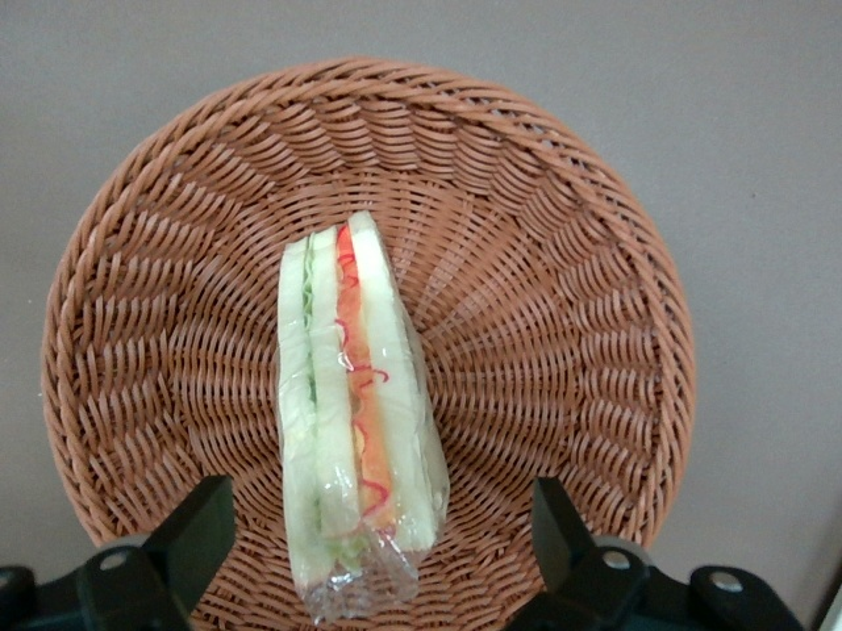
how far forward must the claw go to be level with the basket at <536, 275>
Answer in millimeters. 109 mm
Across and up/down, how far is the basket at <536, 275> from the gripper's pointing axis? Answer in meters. right by 0.070 m, up by 0.059 m
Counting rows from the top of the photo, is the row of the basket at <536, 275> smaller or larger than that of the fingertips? smaller
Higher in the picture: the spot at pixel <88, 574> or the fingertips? the fingertips
